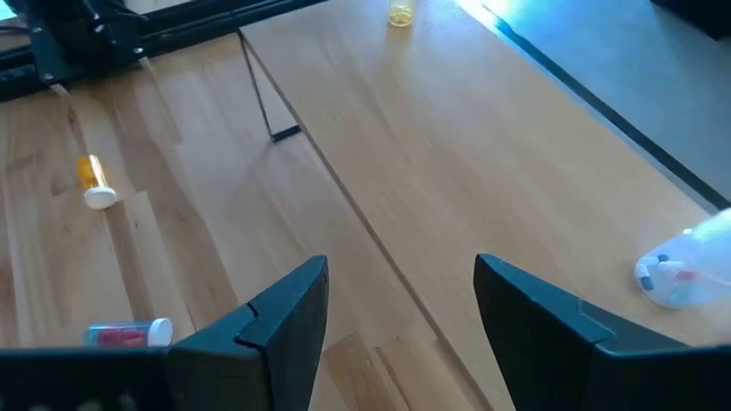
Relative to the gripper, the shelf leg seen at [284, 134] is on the left.
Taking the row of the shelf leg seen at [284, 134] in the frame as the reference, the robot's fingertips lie below it.
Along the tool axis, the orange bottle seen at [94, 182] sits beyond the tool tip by 26.8 cm.
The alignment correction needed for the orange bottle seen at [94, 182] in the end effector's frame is 30.0 cm left and 5.5 cm down.
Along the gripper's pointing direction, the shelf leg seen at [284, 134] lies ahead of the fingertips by 35.5 cm.
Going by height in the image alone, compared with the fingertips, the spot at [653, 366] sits lower.
